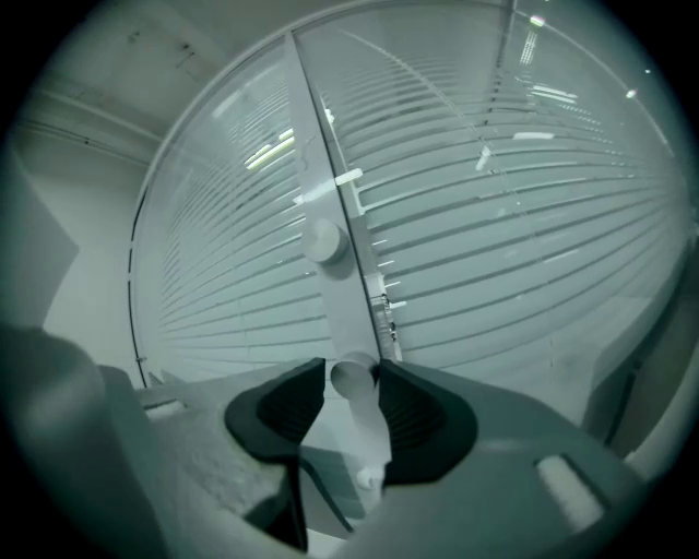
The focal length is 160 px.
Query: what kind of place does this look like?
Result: it's an indoor space with pale walls and bright lights reflecting off a shiny panel.
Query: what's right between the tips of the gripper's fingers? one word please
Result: knob
Query: Estimate the depth separation of the point at [286, 337] relative to the point at [459, 264]. Answer in millimetres.
Result: 50
Query: Find the real distance, not the image one, between the small round knob at [350, 379] and the point at [286, 337]. Answer in millimetres.
Result: 103
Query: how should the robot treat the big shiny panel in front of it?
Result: gently, without knocking it
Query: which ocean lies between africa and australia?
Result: the indian ocean lies between africa and australia.
Query: Which of the small round knob at [350, 379] and the point at [269, 402] is the camera farther from?
Result: small round knob at [350, 379]
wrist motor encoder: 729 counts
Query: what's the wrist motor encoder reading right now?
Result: 729 counts
